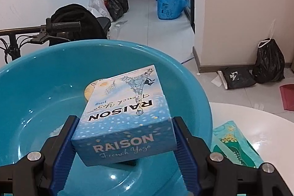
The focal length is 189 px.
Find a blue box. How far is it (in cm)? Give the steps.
Position in the image: (126, 114)
Opposite edges: (75, 129), (168, 106)
Span in the image = √((168 - 75)² + (129 - 106)²) = 96 px
Actual span ≈ 5.3 cm
Depth = focal length · actual span / span in the image = 189 · 5.3 / 96 = 10.4 cm
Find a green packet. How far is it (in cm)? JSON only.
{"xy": [234, 145], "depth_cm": 19.0}
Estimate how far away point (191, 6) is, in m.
2.082
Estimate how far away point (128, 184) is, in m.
0.210
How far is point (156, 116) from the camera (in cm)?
9.4
